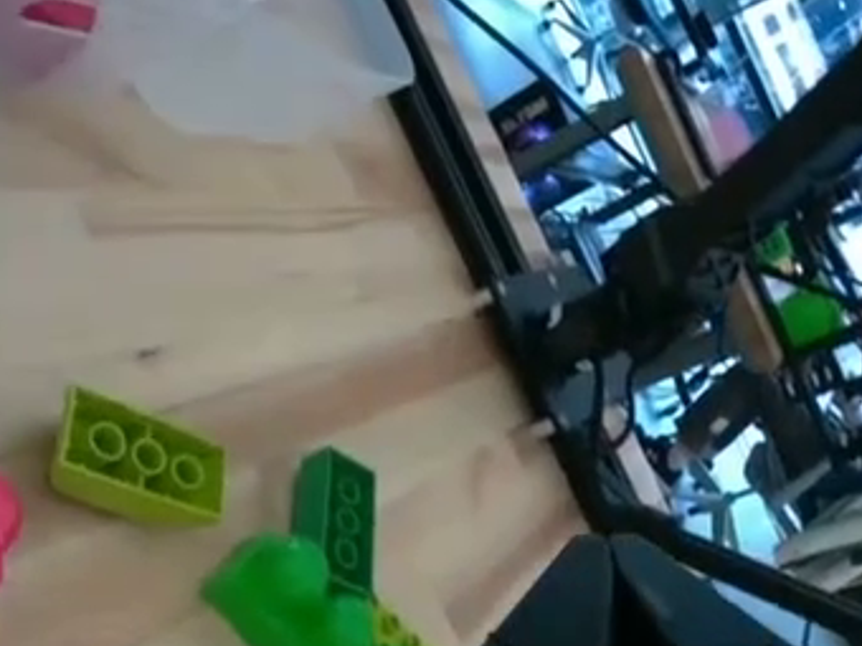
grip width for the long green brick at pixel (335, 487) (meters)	0.037
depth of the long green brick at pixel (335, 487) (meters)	0.371
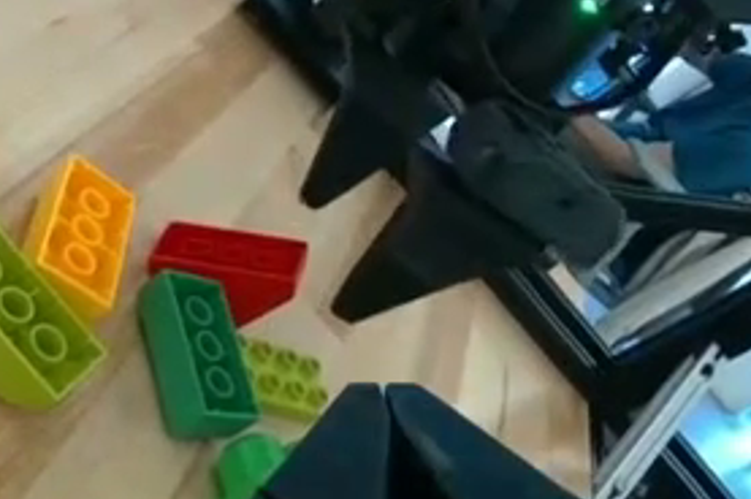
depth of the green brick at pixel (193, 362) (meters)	0.336
